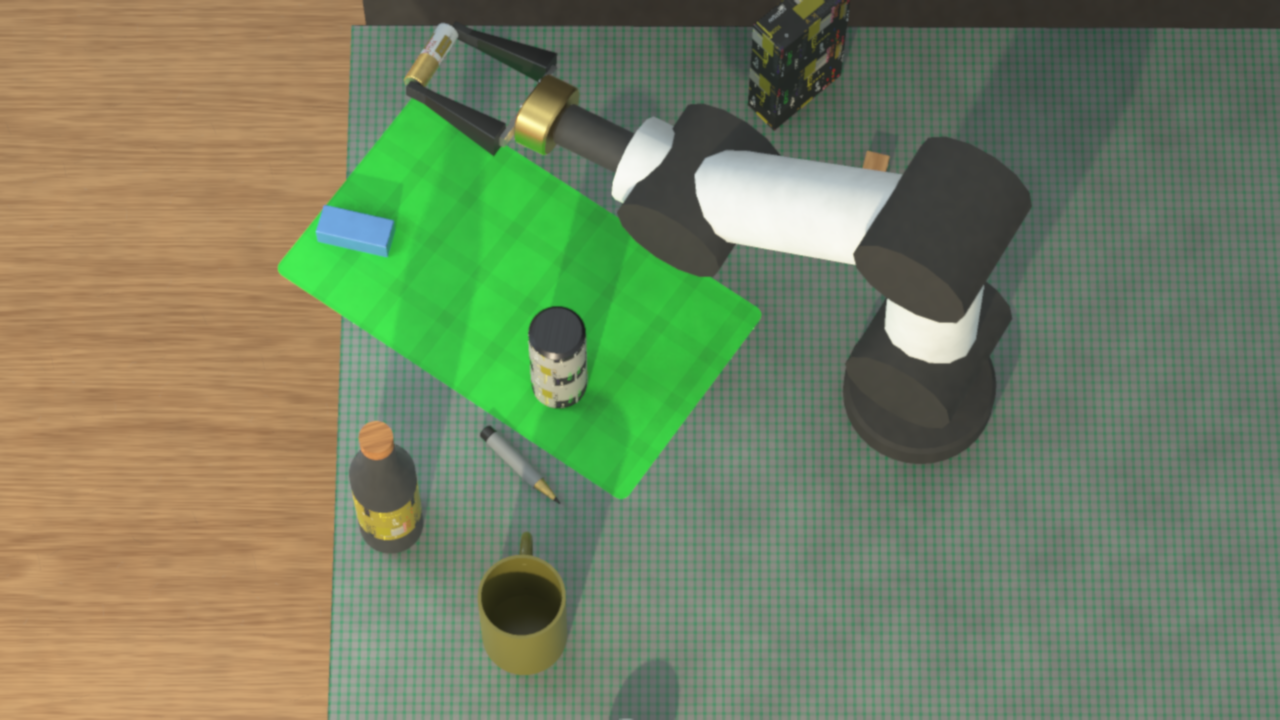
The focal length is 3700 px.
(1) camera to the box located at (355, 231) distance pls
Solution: 353 centimeters.
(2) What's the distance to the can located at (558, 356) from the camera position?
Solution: 337 centimeters.
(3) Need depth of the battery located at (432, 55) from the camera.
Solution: 344 centimeters.
